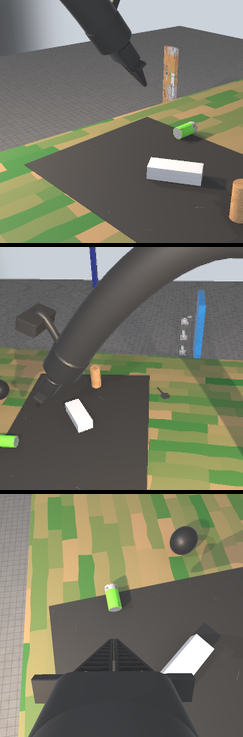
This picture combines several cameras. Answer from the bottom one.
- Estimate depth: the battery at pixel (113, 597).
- Roughly 30.5 centimetres from the viewpoint.
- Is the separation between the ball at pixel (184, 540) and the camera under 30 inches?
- Yes
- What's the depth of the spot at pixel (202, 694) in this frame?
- It's 28.1 centimetres away.
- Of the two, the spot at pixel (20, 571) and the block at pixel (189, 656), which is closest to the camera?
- The block at pixel (189, 656), by the look of it.
